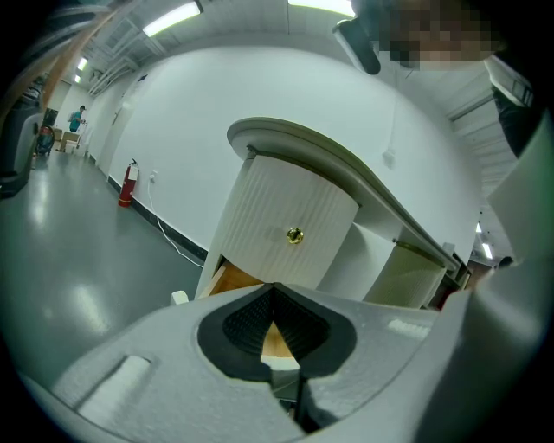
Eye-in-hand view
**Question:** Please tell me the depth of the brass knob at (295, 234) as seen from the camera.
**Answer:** ~23.4 cm

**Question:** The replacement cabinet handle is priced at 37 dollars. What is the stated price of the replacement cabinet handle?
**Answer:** 37 dollars

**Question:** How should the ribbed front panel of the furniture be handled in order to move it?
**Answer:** Grip the knob firmly but gently and move the panel slowly, without forcing it.

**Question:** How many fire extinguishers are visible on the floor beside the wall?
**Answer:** One fire extinguisher

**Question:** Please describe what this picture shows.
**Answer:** A wide-angle view past a dark-jawed gripper shows a pale piece of furniture with a ribbed front and a shiny round knob, standing by a white wall in a room with a grey floor.

